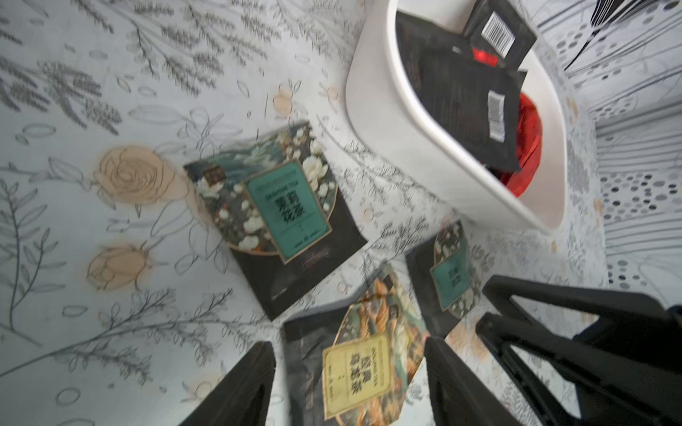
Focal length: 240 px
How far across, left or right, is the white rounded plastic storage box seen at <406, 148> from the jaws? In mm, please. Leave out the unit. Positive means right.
42
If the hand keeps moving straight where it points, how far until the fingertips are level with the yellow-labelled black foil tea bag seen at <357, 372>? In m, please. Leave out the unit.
0.032
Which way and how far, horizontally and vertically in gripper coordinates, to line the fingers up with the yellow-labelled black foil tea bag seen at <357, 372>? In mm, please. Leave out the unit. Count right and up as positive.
[8, -66]
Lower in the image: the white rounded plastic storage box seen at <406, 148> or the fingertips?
the fingertips
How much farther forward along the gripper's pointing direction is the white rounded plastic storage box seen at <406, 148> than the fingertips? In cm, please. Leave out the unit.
10.3
